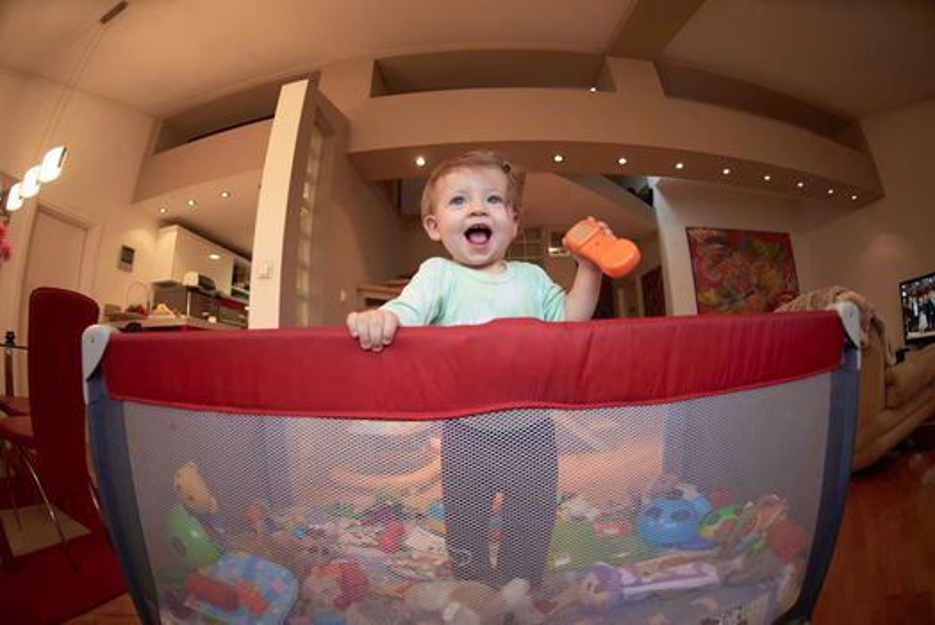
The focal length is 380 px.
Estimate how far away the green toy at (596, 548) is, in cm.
24.2
